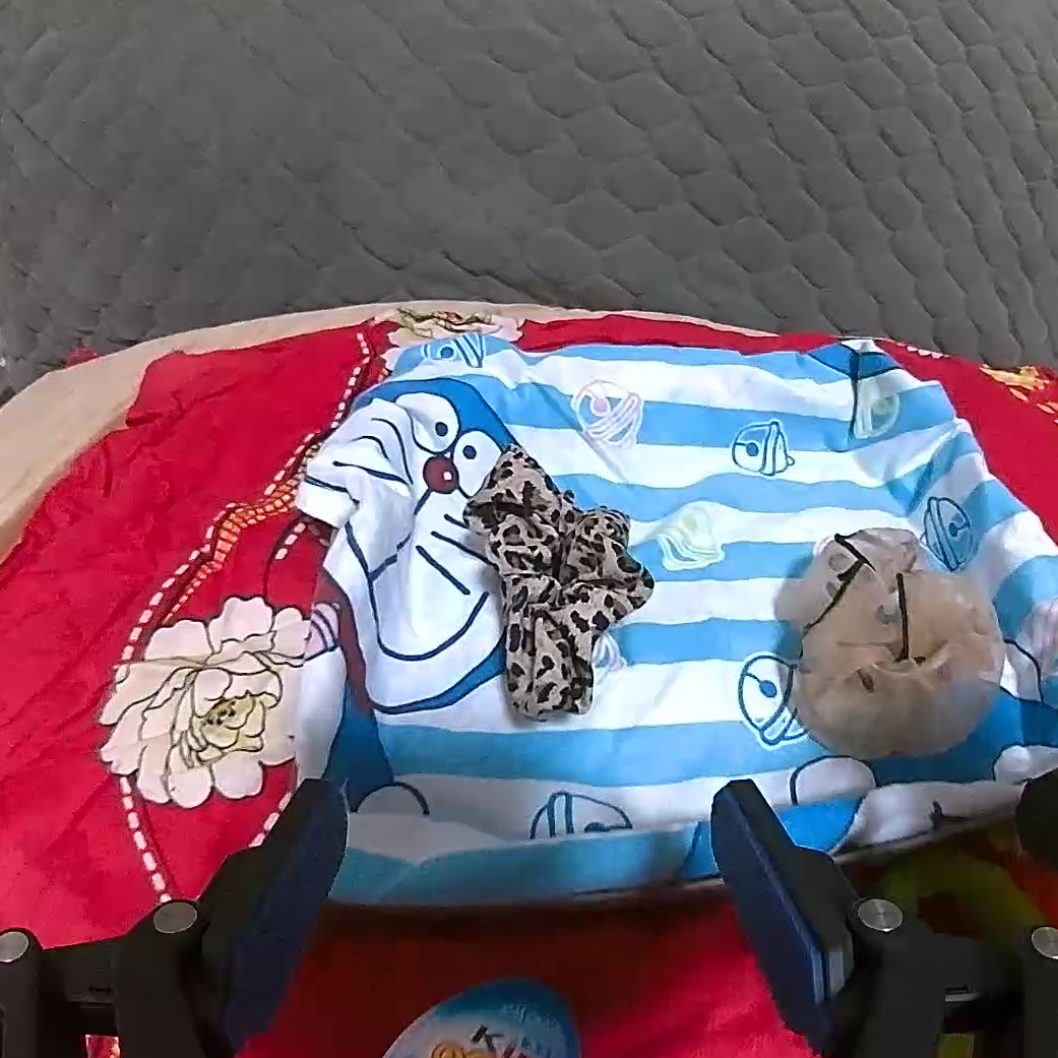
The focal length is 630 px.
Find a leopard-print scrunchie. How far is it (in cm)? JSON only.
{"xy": [563, 563], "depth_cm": 22.2}
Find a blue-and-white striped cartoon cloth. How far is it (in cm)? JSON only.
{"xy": [738, 461], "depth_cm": 30.6}
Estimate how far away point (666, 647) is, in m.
0.236
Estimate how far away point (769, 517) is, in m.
0.286
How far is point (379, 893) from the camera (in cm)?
14.6
